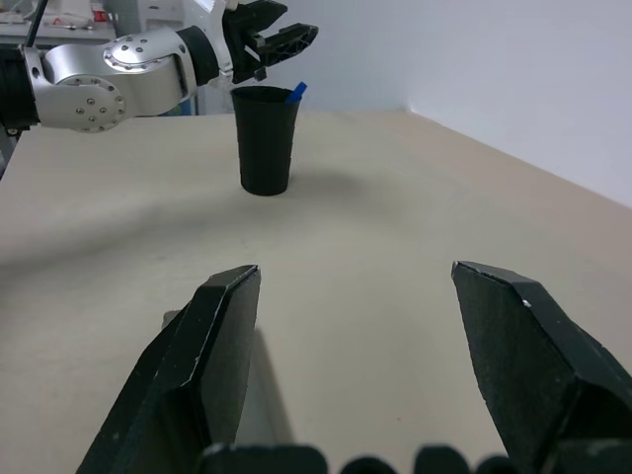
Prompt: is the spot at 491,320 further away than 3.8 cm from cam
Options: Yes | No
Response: Yes

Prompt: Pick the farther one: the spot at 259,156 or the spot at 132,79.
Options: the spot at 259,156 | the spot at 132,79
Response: the spot at 259,156

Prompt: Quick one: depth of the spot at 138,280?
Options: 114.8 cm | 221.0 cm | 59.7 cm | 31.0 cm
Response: 31.0 cm

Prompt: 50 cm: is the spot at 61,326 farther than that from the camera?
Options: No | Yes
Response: No

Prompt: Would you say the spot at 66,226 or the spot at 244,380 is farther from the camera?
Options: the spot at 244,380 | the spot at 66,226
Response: the spot at 66,226

